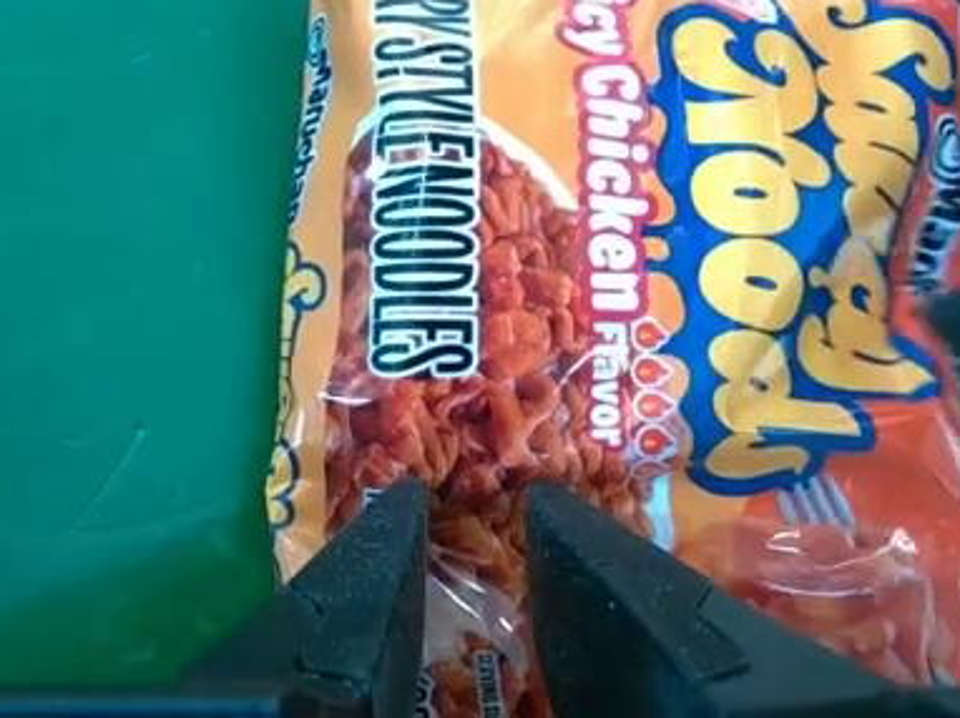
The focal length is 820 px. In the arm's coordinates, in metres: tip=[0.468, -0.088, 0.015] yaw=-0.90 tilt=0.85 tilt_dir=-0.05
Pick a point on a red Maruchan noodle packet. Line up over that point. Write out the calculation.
Red Maruchan noodle packet: at (629, 217)
Where the gripper would land: (474, 516)
Gap right in the image ≈ 0.014 m
Gap up in the image ≈ 0.041 m
Image right, in the arm's axes = (cos(yaw), sin(yaw)) = (cos(-0.90), sin(-0.90)) = (0.622, -0.783)
Image up, in the arm's axes = (-sin(yaw), cos(yaw)) = (0.783, 0.622)
Move = gap right * image right + gap up * image up = 0.014 * (0.622, -0.783) + 0.041 * (0.783, 0.622) = (0.041, 0.015) m
Goal = tip + move = (0.468, -0.088) + (0.041, 0.015) = (0.509, -0.073) m
Distance to move = sqrt(0.041^2 + 0.015^2) = 0.044 m
Lined up before moving (within 0.02 m)? 0.044 >= 0.02, so no
